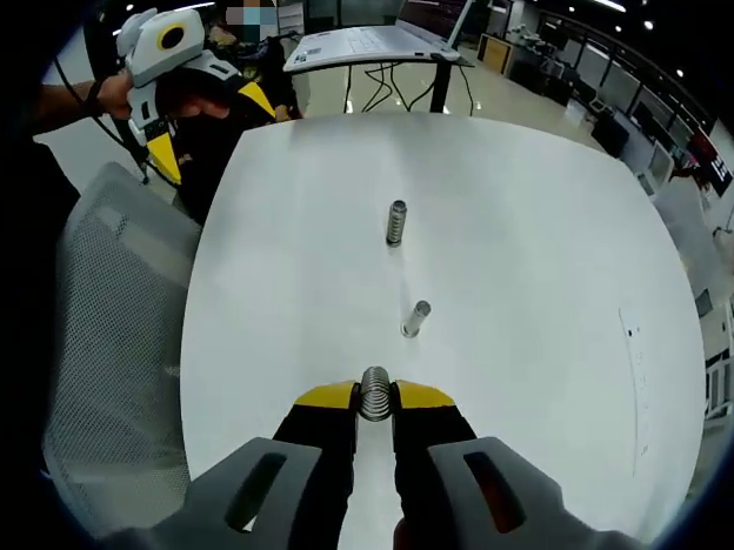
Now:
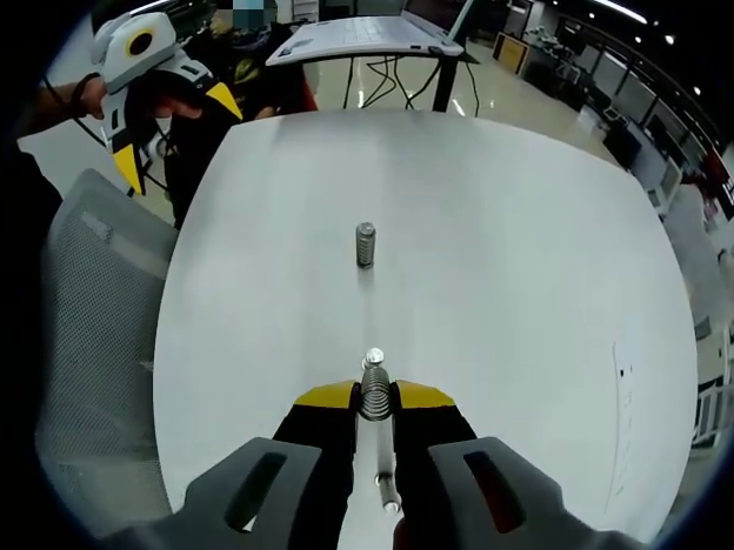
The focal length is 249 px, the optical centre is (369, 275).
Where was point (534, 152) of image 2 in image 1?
[531, 145]
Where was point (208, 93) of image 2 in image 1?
[241, 91]
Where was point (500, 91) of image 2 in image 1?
[487, 91]
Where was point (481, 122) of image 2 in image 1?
[480, 121]
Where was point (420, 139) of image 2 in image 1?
[428, 138]
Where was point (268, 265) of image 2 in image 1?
[300, 255]
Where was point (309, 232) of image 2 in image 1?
[338, 223]
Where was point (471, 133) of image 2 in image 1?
[472, 131]
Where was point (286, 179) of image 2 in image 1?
[307, 177]
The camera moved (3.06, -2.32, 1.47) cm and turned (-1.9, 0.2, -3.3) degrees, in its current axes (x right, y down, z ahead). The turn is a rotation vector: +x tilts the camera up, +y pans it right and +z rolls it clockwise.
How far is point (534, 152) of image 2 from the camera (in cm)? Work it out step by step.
Same point in image 1: (531, 145)
Lens distortion: too large to triangulate
Estimated depth: about 35.3 cm
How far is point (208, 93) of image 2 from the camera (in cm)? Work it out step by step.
Same point in image 1: (241, 91)
Lens distortion: too large to triangulate
Estimated depth: about 13.8 cm
